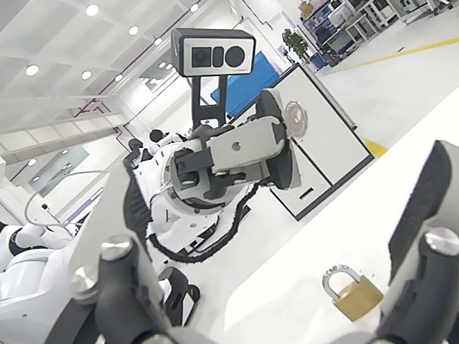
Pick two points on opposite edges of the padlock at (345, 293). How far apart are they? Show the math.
True span ≈ 4.4 cm
Opposite edges: (334, 305), (363, 276)
Apparent span = sqrt((363 - 334)^2 + (305 - 276)^2) = 41 px
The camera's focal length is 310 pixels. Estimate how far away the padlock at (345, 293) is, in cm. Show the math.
Depth = focal length * true span / apparent span = 310 * 4.4 / 41 = 33.3 cm
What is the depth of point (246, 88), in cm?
225.7
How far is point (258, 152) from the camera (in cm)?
22.5
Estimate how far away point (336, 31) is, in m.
6.138
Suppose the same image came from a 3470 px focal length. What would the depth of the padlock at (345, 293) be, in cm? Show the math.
Depth = focal length * true span / apparent span = 3470 * 4.4 / 41 = 372.4 cm
